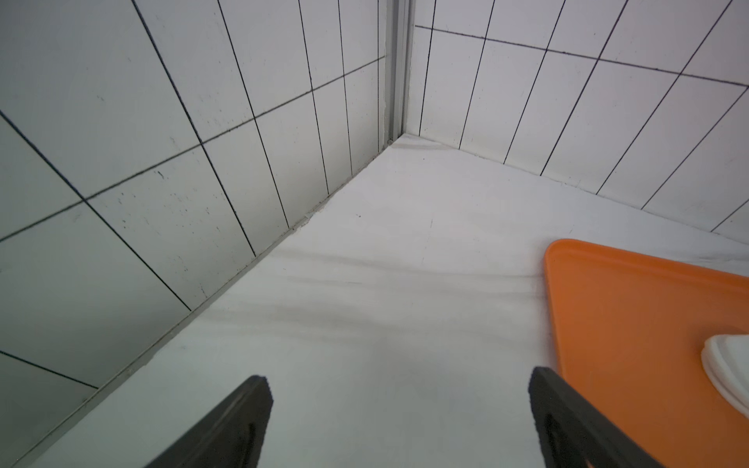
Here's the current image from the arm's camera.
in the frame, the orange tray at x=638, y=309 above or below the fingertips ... above
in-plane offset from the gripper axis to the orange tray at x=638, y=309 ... 24.6 cm to the right / 8.6 cm down
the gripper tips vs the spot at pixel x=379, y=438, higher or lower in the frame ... higher
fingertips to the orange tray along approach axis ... 12.9 cm
